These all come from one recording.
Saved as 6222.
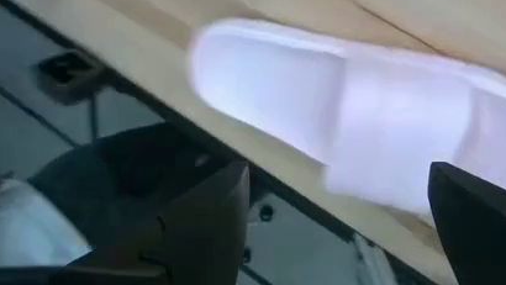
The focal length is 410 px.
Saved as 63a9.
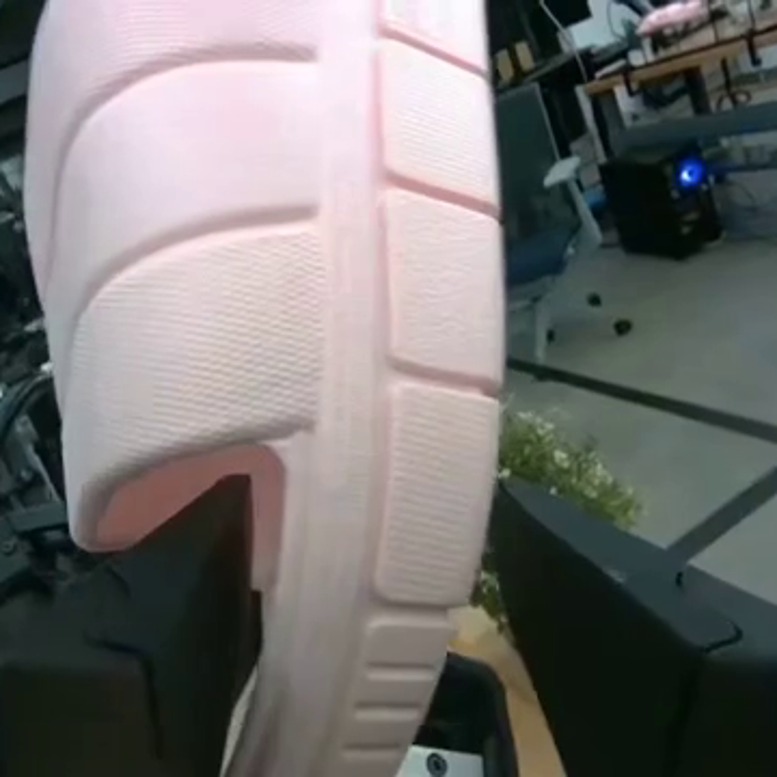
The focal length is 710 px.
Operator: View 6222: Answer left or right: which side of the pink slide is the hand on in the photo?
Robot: left
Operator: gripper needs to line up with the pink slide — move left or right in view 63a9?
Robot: left
